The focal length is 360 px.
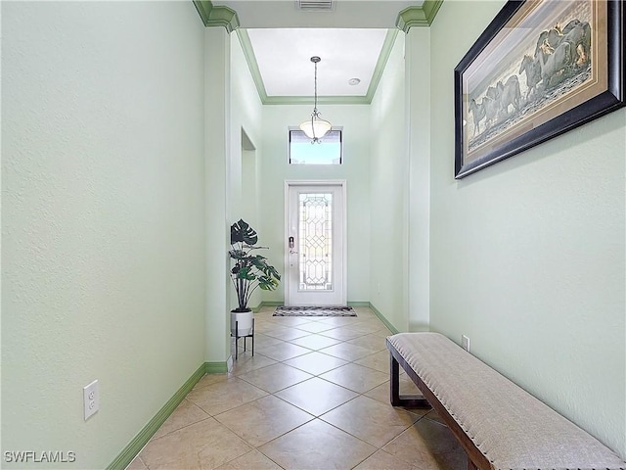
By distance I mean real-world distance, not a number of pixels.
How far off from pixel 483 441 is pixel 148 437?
62.5 inches

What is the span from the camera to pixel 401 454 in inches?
67.2

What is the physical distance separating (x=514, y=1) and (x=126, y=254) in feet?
6.53

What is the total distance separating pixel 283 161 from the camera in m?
5.58

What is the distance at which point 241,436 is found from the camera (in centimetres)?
187

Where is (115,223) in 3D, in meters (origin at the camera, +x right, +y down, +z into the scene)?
(-0.83, -0.05, 1.50)

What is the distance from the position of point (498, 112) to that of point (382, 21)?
167cm

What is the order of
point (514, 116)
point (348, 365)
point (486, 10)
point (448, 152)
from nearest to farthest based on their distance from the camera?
1. point (514, 116)
2. point (486, 10)
3. point (448, 152)
4. point (348, 365)

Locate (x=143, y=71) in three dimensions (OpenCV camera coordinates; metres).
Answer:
(-0.84, -0.80, 1.76)

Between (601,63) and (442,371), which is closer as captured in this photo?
(601,63)

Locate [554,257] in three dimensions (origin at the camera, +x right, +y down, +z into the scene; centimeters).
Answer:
(88, 8, 130)

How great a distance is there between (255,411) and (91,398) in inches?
40.9

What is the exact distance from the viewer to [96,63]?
1.38 meters

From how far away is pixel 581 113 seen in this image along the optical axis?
1.13 metres

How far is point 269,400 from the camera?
2.29m

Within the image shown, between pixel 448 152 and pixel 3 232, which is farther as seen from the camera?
pixel 448 152

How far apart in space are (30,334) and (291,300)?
463 centimetres

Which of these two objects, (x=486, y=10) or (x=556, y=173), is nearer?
(x=556, y=173)

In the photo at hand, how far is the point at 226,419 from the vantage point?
6.72ft

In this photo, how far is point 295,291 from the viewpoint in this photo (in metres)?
5.62

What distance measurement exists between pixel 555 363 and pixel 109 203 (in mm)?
1815

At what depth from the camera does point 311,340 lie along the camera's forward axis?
371 cm

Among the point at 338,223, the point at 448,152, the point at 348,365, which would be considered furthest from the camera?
the point at 338,223
